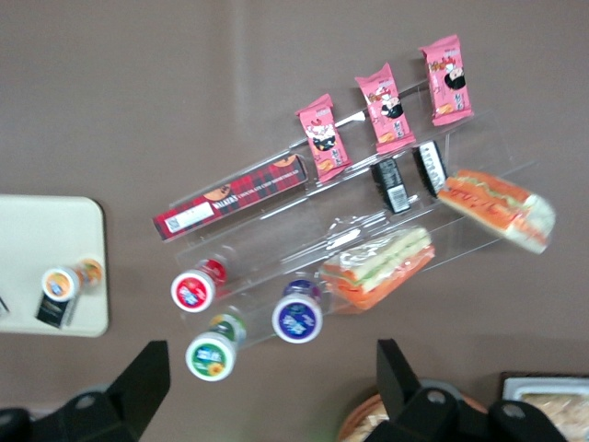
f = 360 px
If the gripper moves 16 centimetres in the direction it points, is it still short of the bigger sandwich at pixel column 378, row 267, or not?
Yes
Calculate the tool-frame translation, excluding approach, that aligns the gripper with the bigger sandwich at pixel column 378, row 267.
9.6 centimetres to the right and 2.6 centimetres down
